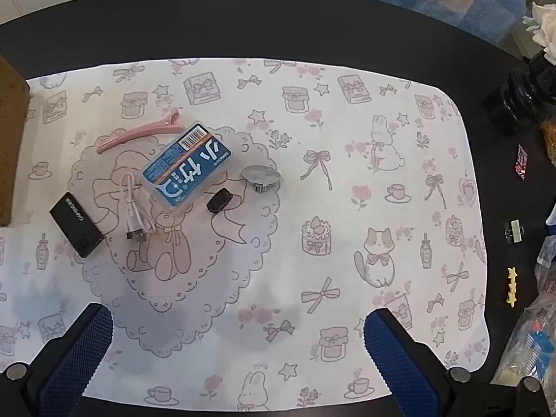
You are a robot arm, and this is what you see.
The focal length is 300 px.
1. I'm curious how long the blue packet at (188, 162) is. Report lengths in centimeters. Just the number.
7.4
2. how far away is the blue packet at (188, 162) from the camera in this shot
Report lengths in centimeters. Just the number.
27.1
3. In the actual world, the blue packet at (188, 162) is how far from the pink hair clip at (166, 126) in centimeters? Just the number.
5.7
4. The pink hair clip at (166, 126) — depth in centimeters? Just the number.
29.6
